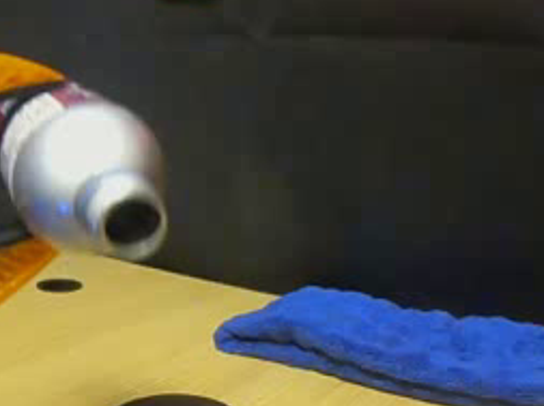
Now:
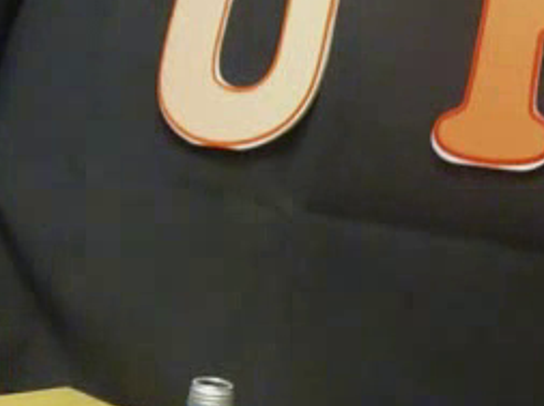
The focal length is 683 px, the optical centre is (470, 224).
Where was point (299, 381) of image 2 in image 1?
[279, 196]
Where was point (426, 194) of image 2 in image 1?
[385, 6]
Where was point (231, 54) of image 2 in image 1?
out of view
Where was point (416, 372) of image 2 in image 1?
[386, 182]
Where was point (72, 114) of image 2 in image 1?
out of view
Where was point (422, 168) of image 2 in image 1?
out of view
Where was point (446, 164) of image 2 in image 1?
out of view
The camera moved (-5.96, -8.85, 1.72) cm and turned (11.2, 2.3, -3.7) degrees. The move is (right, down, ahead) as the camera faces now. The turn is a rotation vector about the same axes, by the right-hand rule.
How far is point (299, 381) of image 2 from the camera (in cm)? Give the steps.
Match in image 1: (279, 196)
Lens distortion: too large to triangulate
Depth ≈ 70.1 cm
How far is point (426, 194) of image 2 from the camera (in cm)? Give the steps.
Match in image 1: (385, 6)
Lens distortion: too large to triangulate
Depth ≈ 66.7 cm
